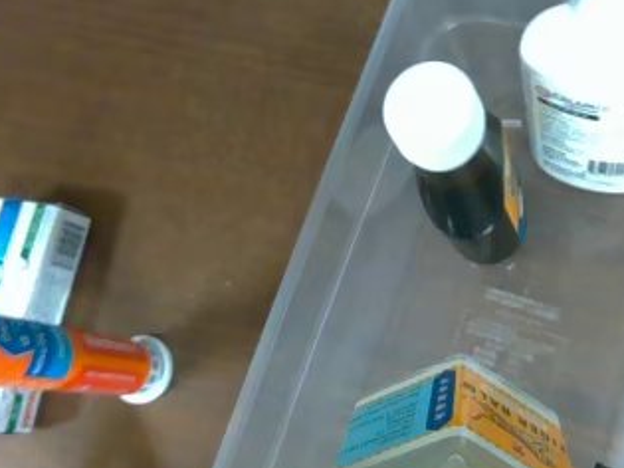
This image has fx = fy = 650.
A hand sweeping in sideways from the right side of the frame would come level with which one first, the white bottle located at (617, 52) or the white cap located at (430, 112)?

The white bottle.

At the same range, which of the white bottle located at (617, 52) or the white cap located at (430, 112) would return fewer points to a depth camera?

The white cap.

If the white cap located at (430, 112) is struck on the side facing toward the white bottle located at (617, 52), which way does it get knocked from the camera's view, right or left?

Left.

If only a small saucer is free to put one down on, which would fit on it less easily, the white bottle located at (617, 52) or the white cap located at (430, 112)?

The white bottle.

